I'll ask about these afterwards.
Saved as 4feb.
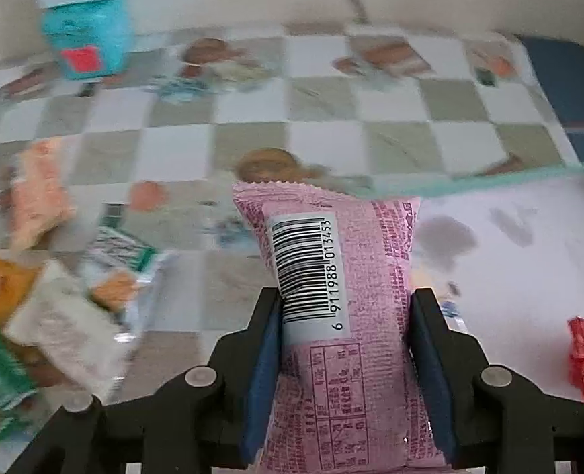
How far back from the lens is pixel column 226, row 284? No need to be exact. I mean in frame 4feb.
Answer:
28 centimetres
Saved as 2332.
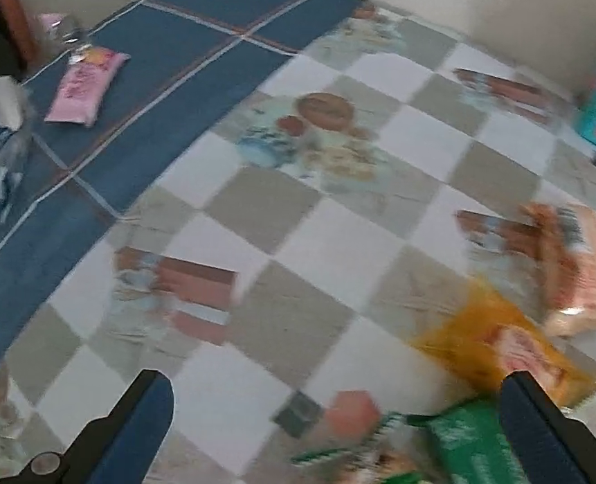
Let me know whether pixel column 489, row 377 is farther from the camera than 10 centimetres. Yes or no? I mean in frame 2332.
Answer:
yes
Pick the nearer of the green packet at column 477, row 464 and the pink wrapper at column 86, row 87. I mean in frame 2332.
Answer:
the green packet
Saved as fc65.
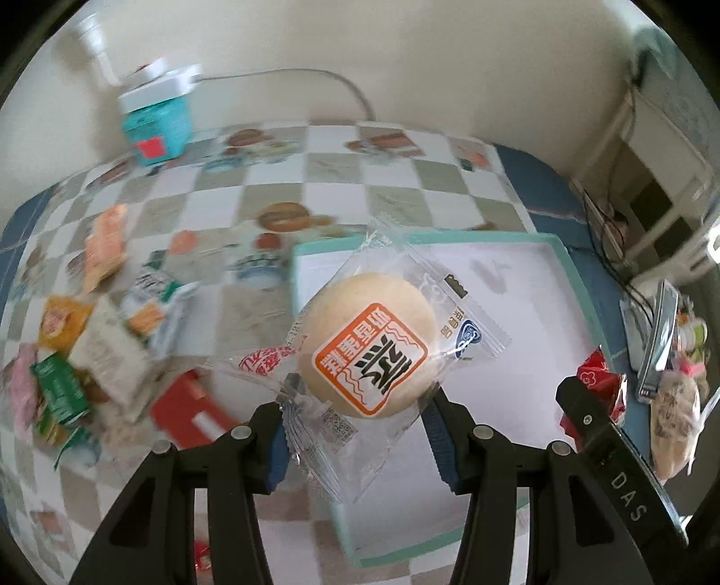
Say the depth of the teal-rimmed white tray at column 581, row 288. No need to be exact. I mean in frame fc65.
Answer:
23 centimetres
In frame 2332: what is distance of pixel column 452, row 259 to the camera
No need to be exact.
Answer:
27 centimetres
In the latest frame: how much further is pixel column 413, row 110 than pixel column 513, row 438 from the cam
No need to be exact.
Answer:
15 centimetres
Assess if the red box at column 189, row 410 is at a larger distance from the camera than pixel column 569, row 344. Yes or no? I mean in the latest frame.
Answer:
no
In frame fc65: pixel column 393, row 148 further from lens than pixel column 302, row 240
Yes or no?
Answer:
yes
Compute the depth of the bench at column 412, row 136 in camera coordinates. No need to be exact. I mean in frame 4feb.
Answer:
34 centimetres
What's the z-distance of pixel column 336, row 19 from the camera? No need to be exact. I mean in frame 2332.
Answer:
41 centimetres
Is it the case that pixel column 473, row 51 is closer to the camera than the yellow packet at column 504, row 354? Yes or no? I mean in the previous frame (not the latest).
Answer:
no
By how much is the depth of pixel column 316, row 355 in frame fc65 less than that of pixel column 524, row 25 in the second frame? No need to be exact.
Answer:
26 centimetres
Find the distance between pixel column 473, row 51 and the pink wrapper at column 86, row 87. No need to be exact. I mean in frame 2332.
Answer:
38 centimetres
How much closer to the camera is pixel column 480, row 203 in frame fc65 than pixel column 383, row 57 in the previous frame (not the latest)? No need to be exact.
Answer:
8 centimetres
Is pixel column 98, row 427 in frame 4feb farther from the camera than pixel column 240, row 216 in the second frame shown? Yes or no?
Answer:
no
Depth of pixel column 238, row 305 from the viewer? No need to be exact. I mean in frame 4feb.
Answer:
28 centimetres
